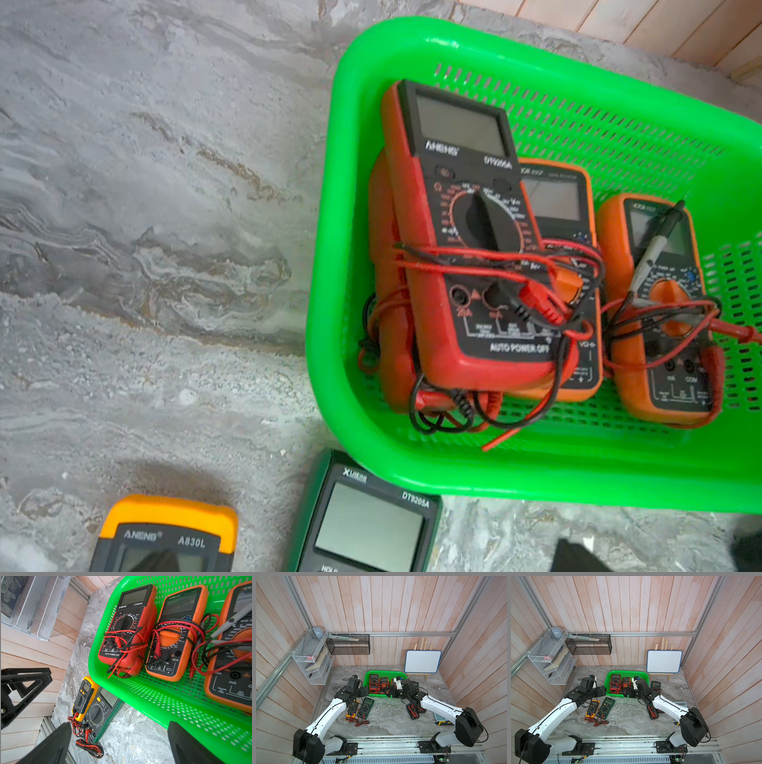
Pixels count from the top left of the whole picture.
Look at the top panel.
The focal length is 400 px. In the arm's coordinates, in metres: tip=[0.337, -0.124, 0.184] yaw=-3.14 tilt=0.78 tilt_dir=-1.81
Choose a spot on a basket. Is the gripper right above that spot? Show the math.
Basket: pixel (606, 477)
Where the gripper would land: (308, 503)
Error right in the picture ~ 0.144 m
Error up in the picture ~ 0.015 m
Picture right, in the arm's axes = (cos(yaw), sin(yaw)) = (cos(-3.14), sin(-3.14)) = (-1.000, -0.002)
Picture up, in the arm's axes = (-sin(yaw), cos(yaw)) = (0.002, -1.000)
Move = error right * picture right + error up * picture up = 0.144 * (-1.000, -0.002) + 0.015 * (0.002, -1.000) = (-0.144, -0.015) m
Goal = tip + move = (0.337, -0.124) + (-0.144, -0.015) = (0.193, -0.139) m
Distance to move = sqrt((-0.144)**2 + (-0.015)**2) = 0.145 m
Lined up (within 0.02 m)? 0.145 >= 0.02, so no
